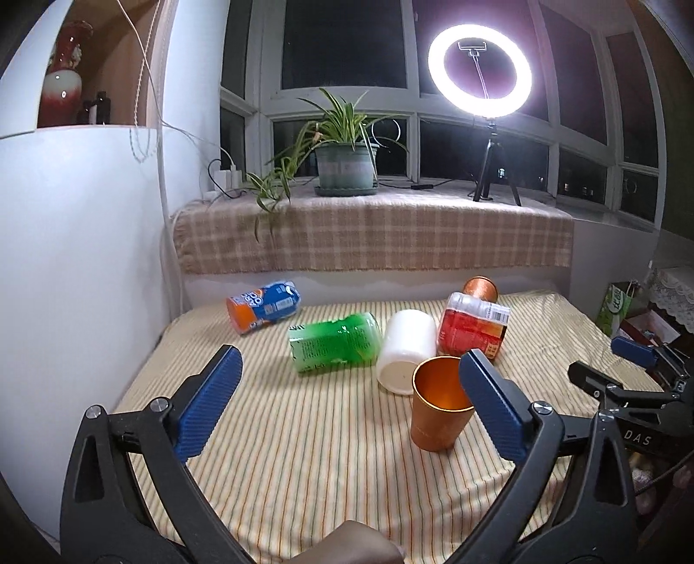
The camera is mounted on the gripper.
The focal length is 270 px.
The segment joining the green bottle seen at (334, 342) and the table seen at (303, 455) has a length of 14.8 cm.
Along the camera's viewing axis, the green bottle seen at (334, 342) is 33.1 cm out.
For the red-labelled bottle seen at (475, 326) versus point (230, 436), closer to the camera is point (230, 436).
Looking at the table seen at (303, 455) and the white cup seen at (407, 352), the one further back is the white cup.
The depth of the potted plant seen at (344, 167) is 53.0 cm.
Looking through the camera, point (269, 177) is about 42.7 cm away.
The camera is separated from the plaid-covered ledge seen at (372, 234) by 48.9 cm.
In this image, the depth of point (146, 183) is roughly 38.7 cm.
